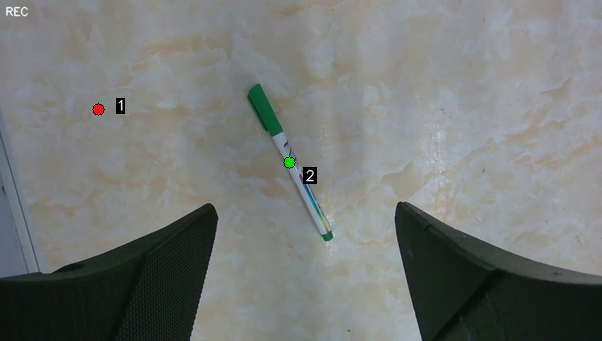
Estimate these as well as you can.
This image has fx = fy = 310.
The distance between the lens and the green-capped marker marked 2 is 254 mm.
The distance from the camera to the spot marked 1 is 248 mm.
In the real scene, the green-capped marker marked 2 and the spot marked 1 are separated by 163 mm, point to point.
